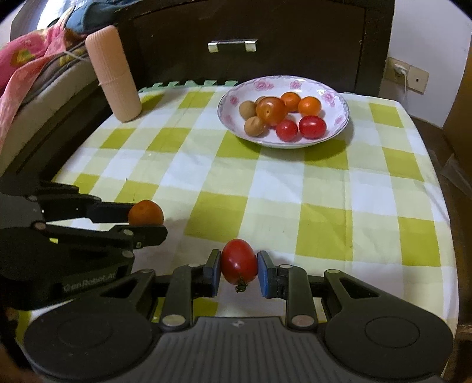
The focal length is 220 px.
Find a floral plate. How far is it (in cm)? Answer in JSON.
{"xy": [335, 112], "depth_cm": 27.2}
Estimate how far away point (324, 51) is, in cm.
28.6
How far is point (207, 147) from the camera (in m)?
0.289
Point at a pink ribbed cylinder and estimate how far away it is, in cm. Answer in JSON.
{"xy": [103, 45], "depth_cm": 22.8}
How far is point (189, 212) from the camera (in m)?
0.234
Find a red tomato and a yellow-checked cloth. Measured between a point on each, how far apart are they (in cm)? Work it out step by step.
Red tomato: pixel (238, 258), depth ≈ 13.3 cm
Yellow-checked cloth: pixel (356, 202), depth ≈ 21.2 cm
Gap in the image plane ≈ 13.2 cm
Depth gap = 21.2 − 13.3 = 7.9 cm
Straight-line distance = √(gap in the image plane² + depth gap²) = √(13.2² + 7.9²) = 15.4 cm
